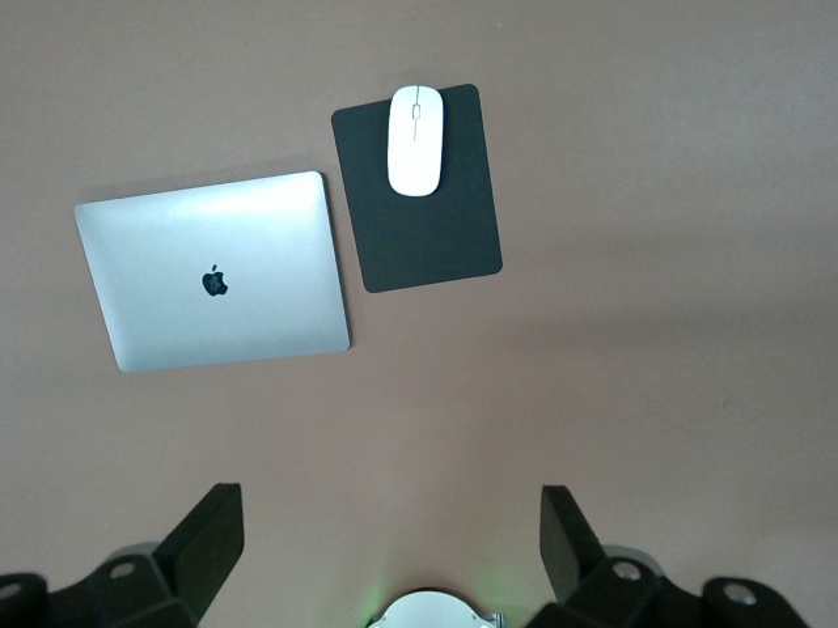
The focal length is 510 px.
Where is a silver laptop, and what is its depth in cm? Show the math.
Location: (216, 274)
Opposite edges: (199, 188), (224, 361)
Apparent span = √((224 − 199)² + (361 − 188)²) = 175 px
Physical span ≈ 20.9 cm
Distance from the camera = focal length × physical span / apparent span = 510 × 20.9 / 175 = 60.9 cm
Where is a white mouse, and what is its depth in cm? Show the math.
Location: (414, 140)
Opposite edges: (413, 195), (417, 86)
Apparent span = √((417 − 413)² + (195 − 86)²) = 109 px
Physical span ≈ 11.3 cm
Distance from the camera = focal length × physical span / apparent span = 510 × 11.3 / 109 = 52.9 cm
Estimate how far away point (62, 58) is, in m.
0.564
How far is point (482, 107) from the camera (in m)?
0.549
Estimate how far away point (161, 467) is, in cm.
68.4
